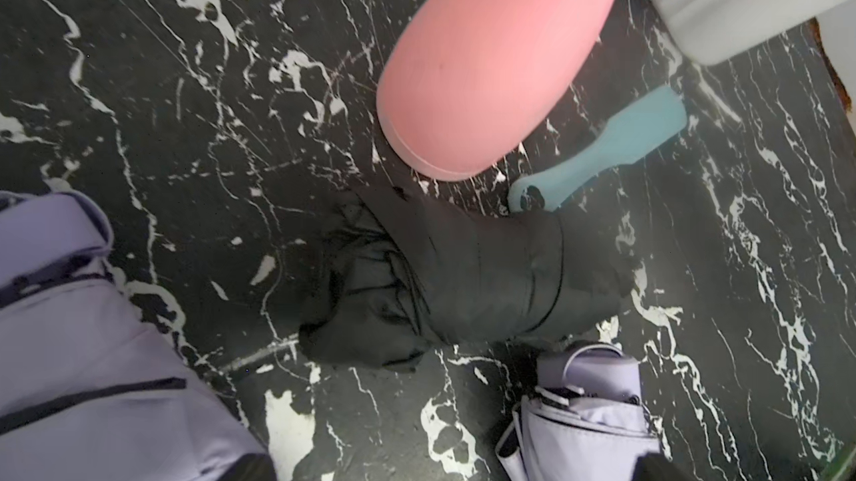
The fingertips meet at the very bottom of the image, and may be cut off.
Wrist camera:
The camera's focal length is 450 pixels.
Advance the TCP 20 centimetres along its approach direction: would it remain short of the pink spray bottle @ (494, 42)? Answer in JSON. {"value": false}
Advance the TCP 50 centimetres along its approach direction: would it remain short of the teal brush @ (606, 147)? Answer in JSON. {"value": false}
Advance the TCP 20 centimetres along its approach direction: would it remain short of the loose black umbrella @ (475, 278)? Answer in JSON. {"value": false}
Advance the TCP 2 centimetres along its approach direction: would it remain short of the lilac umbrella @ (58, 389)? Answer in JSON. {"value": true}
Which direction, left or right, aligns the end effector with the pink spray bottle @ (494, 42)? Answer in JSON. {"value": "right"}
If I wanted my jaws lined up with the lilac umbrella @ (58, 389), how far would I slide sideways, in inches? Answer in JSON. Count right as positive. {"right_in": -4.9}
